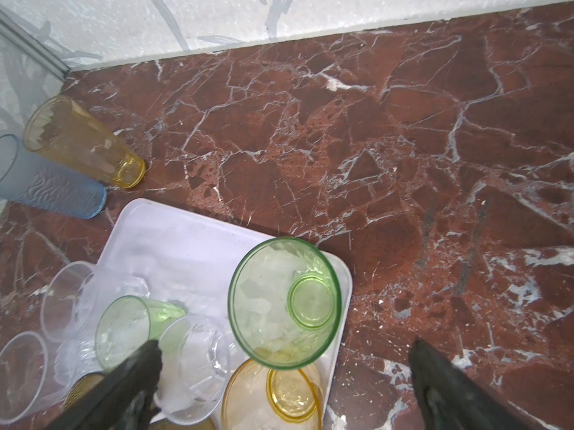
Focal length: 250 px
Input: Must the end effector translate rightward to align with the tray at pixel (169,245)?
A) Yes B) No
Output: B)
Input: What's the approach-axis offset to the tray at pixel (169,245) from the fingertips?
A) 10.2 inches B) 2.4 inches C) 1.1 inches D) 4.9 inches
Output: A)
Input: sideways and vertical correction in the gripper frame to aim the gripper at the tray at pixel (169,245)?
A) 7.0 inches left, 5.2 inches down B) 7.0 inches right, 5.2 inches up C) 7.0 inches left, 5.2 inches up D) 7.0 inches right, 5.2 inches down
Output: A)
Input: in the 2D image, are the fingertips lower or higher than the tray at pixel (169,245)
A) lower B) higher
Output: A)
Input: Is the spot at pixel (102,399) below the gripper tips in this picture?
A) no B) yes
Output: B)
